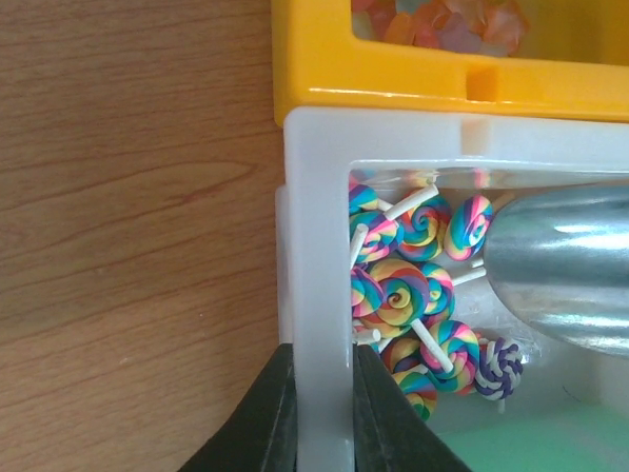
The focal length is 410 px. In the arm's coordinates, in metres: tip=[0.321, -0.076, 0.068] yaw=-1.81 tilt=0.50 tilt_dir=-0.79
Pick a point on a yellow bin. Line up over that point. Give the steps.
Yellow bin: at (612, 72)
Spot straight below the gripper: (326, 369)
Offset right in the image ≈ 0.054 m
Offset up in the image ≈ 0.065 m
Image right, in the arm's axes = (cos(yaw), sin(yaw)) = (cos(-1.81), sin(-1.81)) = (-0.237, -0.972)
Image up, in the arm's axes = (-sin(yaw), cos(yaw)) = (0.972, -0.237)
Move = offset right × image right + offset up × image up = 0.054 × (-0.237, -0.972) + 0.065 × (0.972, -0.237) = (0.050, -0.068) m
New position = tip + move = (0.321, -0.076) + (0.050, -0.068) = (0.371, -0.144) m
Distance to move = √(0.050² + (-0.068)²) = 0.084 m
Lined up already (within 0.02 m)? 0.084 ≥ 0.02, so no
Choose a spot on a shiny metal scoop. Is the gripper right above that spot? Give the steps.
Shiny metal scoop: at (574, 256)
Spot straight below the gripper: (326, 369)
Offset right in the image ≈ 0.083 m
Offset up in the image ≈ 0.022 m
Image right, in the arm's axes = (cos(yaw), sin(yaw)) = (cos(-1.81), sin(-1.81)) = (-0.237, -0.972)
Image up, in the arm's axes = (-sin(yaw), cos(yaw)) = (0.972, -0.237)
Move = offset right × image right + offset up × image up = 0.083 × (-0.237, -0.972) + 0.022 × (0.972, -0.237) = (0.002, -0.086) m
New position = tip + move = (0.321, -0.076) + (0.002, -0.086) = (0.323, -0.162) m
Distance to move = √(0.002² + (-0.086)²) = 0.086 m
Lined up (within 0.02 m)? 0.086 ≥ 0.02, so no
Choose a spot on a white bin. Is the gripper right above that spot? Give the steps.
White bin: at (586, 411)
Spot straight below the gripper: (326, 369)
Offset right in the image ≈ 0.128 m
Offset up in the image ≈ -0.049 m
Image right, in the arm's axes = (cos(yaw), sin(yaw)) = (cos(-1.81), sin(-1.81)) = (-0.237, -0.972)
Image up, in the arm's axes = (-sin(yaw), cos(yaw)) = (0.972, -0.237)
Move = offset right × image right + offset up × image up = 0.128 × (-0.237, -0.972) + (-0.049) × (0.972, -0.237) = (-0.078, -0.113) m
New position = tip + move = (0.321, -0.076) + (-0.078, -0.113) = (0.243, -0.189) m
Distance to move = √((-0.078)² + (-0.113)²) = 0.137 m
Lined up (within 0.02 m)? 0.137 ≥ 0.02, so no
